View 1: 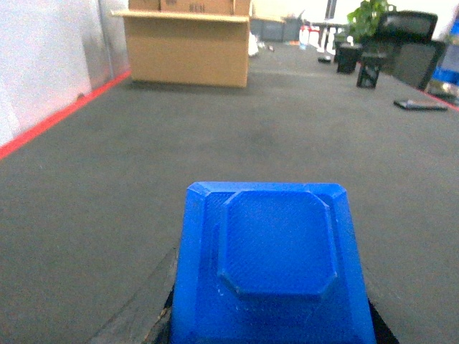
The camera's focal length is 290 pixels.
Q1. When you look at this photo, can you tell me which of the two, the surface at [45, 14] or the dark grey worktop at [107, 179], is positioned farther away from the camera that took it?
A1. The surface at [45, 14]

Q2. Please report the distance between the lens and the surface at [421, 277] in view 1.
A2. 36.5 cm

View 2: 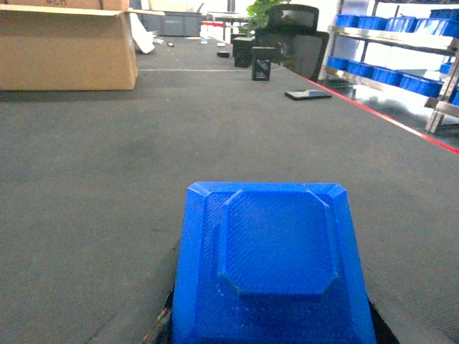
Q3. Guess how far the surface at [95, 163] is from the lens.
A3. 57.2 cm

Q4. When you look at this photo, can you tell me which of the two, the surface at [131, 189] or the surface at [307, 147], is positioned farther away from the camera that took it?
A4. The surface at [307, 147]

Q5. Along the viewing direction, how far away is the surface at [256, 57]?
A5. 121.2 cm

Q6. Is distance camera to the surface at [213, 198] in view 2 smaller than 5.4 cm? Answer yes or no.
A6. No

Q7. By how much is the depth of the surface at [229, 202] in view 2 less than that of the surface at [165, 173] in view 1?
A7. 48.8 cm

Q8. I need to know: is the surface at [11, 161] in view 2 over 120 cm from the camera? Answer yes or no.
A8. No

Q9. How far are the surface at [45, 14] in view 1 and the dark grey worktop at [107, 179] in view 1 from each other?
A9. 57.6 cm

